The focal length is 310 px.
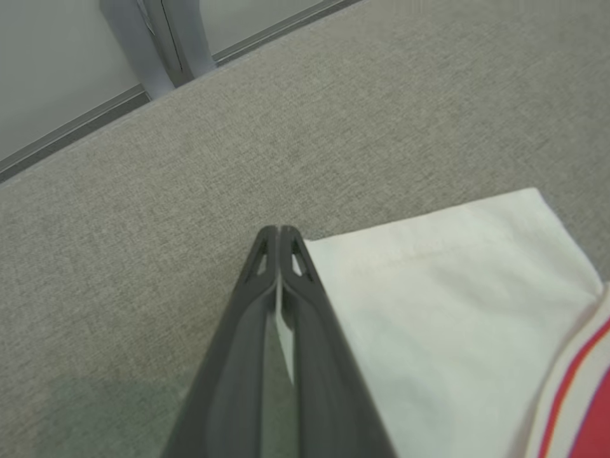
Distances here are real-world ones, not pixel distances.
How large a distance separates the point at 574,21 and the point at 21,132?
577 mm

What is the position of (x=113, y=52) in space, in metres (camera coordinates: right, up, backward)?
(-0.246, 0.229, -0.364)

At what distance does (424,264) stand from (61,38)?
43.4cm

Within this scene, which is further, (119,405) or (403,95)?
(403,95)

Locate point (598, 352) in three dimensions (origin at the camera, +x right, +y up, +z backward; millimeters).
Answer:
(110, -47, -125)

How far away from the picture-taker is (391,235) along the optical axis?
136 mm

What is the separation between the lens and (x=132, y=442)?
0.331 ft

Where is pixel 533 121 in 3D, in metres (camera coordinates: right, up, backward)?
(0.115, 0.054, -0.164)

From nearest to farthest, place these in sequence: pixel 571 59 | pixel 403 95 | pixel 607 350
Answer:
pixel 607 350
pixel 403 95
pixel 571 59

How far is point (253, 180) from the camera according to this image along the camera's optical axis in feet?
0.450

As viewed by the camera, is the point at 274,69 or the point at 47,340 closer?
the point at 47,340

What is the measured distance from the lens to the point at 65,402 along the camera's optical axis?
10.1 centimetres

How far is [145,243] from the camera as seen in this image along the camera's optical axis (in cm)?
12.3

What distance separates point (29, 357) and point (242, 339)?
0.101 meters

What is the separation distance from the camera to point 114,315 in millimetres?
112

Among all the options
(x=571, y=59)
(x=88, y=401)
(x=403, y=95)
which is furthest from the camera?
(x=571, y=59)

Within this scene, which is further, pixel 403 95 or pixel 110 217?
pixel 403 95

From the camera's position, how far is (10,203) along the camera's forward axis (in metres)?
0.127

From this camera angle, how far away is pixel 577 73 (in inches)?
7.11

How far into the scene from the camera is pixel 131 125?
5.85 inches

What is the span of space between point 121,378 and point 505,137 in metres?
0.198

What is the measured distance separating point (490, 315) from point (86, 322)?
0.158 m

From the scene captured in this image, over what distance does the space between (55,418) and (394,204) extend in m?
0.154
